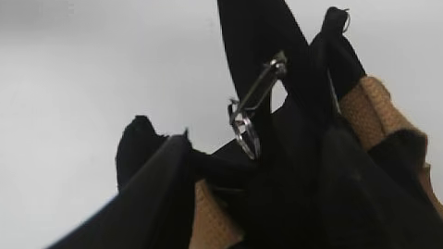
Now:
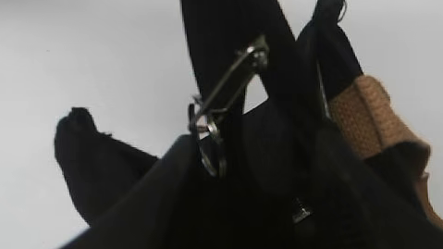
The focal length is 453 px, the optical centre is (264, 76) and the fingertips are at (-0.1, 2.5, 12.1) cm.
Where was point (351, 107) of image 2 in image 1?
[358, 104]
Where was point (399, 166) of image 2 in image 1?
[401, 153]
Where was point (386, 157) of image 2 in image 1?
[389, 145]
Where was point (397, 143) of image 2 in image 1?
[396, 131]
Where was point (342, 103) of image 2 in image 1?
[350, 101]
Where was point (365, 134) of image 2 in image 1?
[371, 126]
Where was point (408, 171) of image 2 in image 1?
[409, 160]
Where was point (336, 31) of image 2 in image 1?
[341, 40]
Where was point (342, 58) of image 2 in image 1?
[348, 62]
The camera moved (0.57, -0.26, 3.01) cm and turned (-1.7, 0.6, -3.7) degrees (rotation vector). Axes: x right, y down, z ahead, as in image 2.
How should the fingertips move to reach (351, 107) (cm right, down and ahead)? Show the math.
Same point in image 1: (358, 104)
Lens distortion: small
Corrected for the turn = (358, 104) rotated by (1.7, -0.6, 3.7) degrees = (351, 96)
Disparity in y = 96 - 107 = -11 px
Pixels from centre = 96 - 76 = 20 px
Depth = (focal length * move down - pixels from centre * move ahead) / disparity = (453 * (-0.26) - 20 * 3.01) / (-11) = (-117.78 - 60.2) / (-11) = -177.98 / (-11) = 16.2 cm
Right of the camera = (x - centre x) * depth / focal length = (351 - 264) * 16.2 / 453 = 3.1 cm
Down from the camera = (y - centre y) * depth / focal length = (107 - 76) * 16.2 / 453 = 1.1 cm
From the fingertips = (right, down, depth) - fingertips = (3.1, 1.1, 16.2) - (-0.1, 2.5, 12.1) = (3.2, -1.4, 4.1) cm
Between the fingers? no
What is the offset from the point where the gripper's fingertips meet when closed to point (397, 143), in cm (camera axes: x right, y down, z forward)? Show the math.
Same point in image 1: (396, 131)
Lens distortion: small
Corrected for the turn = (396, 131) rotated by (1.7, -0.6, 3.7) degrees = (387, 125)
Disparity in y = 125 - 143 = -18 px
Pixels from centre = 125 - 76 = 49 px
Depth = (focal length * move down - pixels from centre * move ahead) / disparity = (453 * (-0.26) - 49 * 3.01) / (-18) = (-117.78 - 147.49) / (-18) = -265.27 / (-18) = 14.7 cm
Right of the camera = (x - centre x) * depth / focal length = (397 - 264) * 14.7 / 453 = 4.3 cm
Down from the camera = (y - centre y) * depth / focal length = (143 - 76) * 14.7 / 453 = 2.2 cm
From the fingertips = (right, down, depth) - fingertips = (4.3, 2.2, 14.7) - (-0.1, 2.5, 12.1) = (4.4, -0.3, 2.6) cm
Between the fingers? no
